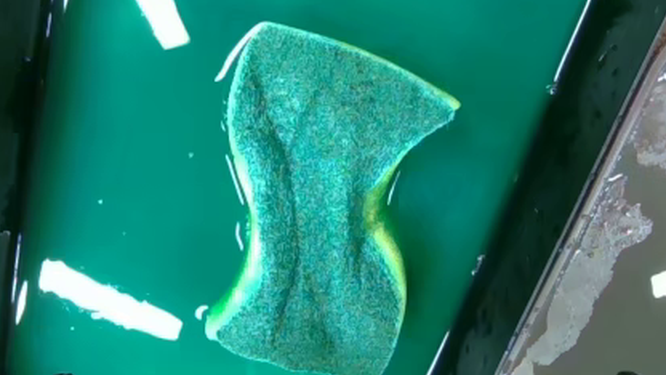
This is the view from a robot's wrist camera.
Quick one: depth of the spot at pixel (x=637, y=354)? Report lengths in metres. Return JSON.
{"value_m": 0.212}
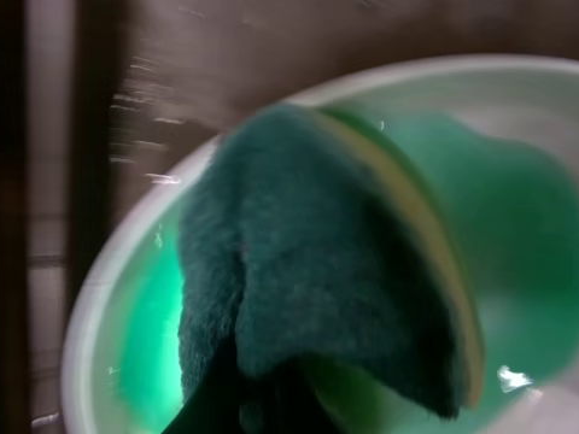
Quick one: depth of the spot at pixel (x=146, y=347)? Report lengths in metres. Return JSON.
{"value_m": 0.101}
